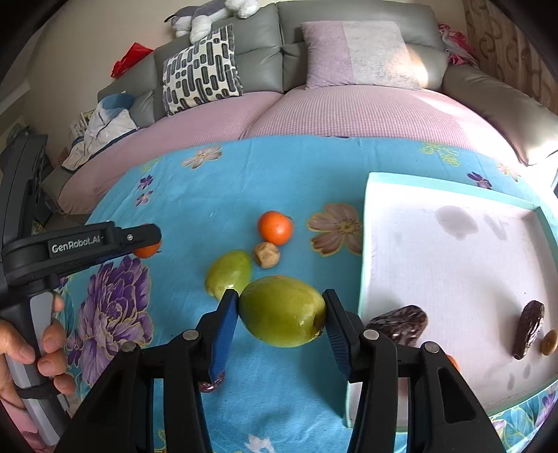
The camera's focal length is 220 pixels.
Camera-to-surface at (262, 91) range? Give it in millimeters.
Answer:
770 millimetres.
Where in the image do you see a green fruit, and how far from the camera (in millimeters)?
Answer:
(282, 312), 96 millimetres
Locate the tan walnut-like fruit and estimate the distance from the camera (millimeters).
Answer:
(266, 254), 190 millimetres
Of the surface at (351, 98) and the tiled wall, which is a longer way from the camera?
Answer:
Not visible.
